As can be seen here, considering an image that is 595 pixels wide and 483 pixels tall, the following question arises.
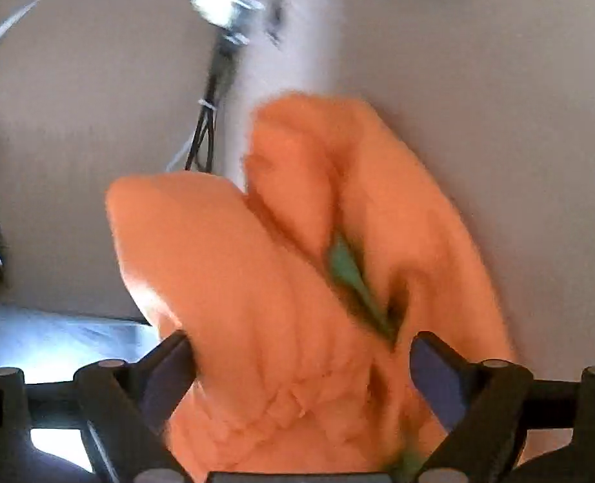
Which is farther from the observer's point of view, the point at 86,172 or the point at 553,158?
the point at 86,172

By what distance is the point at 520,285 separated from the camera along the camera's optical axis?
0.17 m

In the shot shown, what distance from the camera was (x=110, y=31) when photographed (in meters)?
0.46

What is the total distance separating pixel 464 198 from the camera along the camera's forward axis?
0.21 metres

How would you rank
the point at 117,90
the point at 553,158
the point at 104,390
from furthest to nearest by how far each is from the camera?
the point at 117,90
the point at 553,158
the point at 104,390

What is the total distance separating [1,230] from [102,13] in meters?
0.30

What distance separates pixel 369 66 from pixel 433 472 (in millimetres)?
261

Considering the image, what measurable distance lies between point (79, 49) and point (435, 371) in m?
0.51

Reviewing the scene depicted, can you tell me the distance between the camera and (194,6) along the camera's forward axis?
47.3 centimetres

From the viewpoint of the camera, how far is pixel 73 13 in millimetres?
437

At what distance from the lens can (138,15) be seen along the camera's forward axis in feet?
1.51

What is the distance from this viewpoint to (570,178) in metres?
0.15

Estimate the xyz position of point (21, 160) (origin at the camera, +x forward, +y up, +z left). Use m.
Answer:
(0.506, 0.095, 0.330)

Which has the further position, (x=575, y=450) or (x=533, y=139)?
(x=533, y=139)

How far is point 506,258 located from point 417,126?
8.9 cm

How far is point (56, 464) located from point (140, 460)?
0.01 m

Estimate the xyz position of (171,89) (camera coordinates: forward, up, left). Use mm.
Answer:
(520, 173, 144)

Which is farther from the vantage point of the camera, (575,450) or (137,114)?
(137,114)

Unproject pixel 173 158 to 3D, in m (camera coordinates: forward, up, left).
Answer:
(0.567, 0.100, 0.150)

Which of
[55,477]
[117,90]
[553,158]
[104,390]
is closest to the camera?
[55,477]

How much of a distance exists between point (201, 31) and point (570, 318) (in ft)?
1.56

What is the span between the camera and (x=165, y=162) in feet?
1.86

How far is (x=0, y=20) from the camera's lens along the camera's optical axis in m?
0.41
